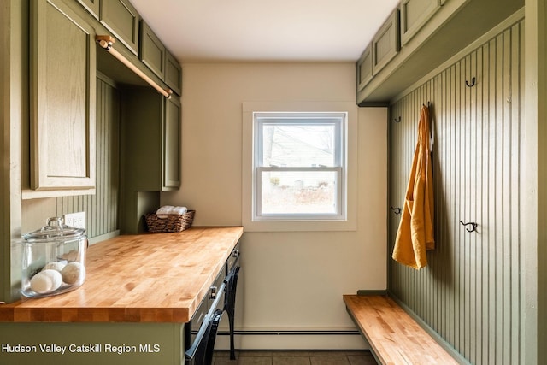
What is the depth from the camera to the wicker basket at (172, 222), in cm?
224.4
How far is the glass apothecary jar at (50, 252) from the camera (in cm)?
108.2
